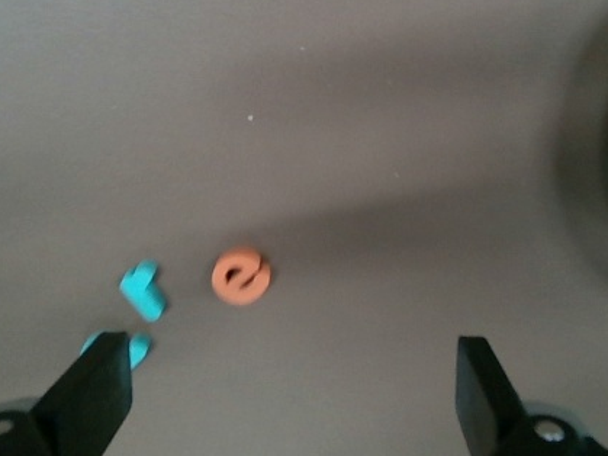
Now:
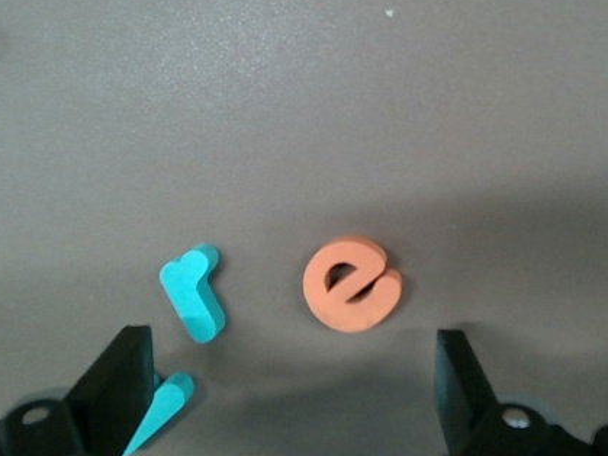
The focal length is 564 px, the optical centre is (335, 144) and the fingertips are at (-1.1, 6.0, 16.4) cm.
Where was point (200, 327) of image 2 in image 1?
[150, 312]
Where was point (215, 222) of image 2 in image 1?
[152, 244]
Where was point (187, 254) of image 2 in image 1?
[137, 270]
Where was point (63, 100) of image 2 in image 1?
[30, 179]
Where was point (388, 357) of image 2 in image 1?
[265, 314]
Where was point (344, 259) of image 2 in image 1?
[235, 266]
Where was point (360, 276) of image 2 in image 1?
[245, 274]
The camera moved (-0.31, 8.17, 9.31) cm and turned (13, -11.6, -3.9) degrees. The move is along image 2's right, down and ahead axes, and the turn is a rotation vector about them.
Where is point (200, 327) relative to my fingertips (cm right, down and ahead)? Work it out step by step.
In image 1: (150, 312)
Lens distortion: small
Corrected for the turn = (150, 312) rotated by (-13, 11.6, 3.9) degrees = (243, 442)
Shift in y = 442 - 327 = 115 px
Pixels from centre = 442 - 144 = 298 px
Depth = (focal length * move down - pixels from centre * move ahead) / shift = (564 * 8.17 - 298 * 9.31) / 115 = (4607.88 - 2774.38) / 115 = 1833.5 / 115 = 15.9 cm
Right of the camera = (x - centre x) * depth / focal length = (200 - 335) * 15.9 / 564 = -3.8 cm
Down from the camera = (y - centre y) * depth / focal length = (327 - 144) * 15.9 / 564 = 5.2 cm
Offset = (right, down, depth) - fingertips = (-3.8, 5.2, 15.9) - (-1.1, 6.0, 16.4) = (-2.7, -0.8, -0.5) cm
Between the fingers? maybe
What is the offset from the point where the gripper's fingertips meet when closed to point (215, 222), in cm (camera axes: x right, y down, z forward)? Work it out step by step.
In image 1: (152, 244)
Lens distortion: small
Corrected for the turn = (152, 244) rotated by (-13, 11.6, 3.9) degrees = (254, 367)
Shift in y = 367 - 222 = 145 px
Pixels from centre = 367 - 144 = 223 px
Depth = (focal length * move down - pixels from centre * move ahead) / shift = (564 * 8.17 - 223 * 9.31) / 145 = (4607.88 - 2076.13) / 145 = 2531.75 / 145 = 17.5 cm
Right of the camera = (x - centre x) * depth / focal length = (215 - 335) * 17.5 / 564 = -3.7 cm
Down from the camera = (y - centre y) * depth / focal length = (222 - 144) * 17.5 / 564 = 2.4 cm
Offset = (right, down, depth) - fingertips = (-3.7, 2.4, 17.5) - (-1.1, 6.0, 16.4) = (-2.6, -3.6, 1.1) cm
Between the fingers? no
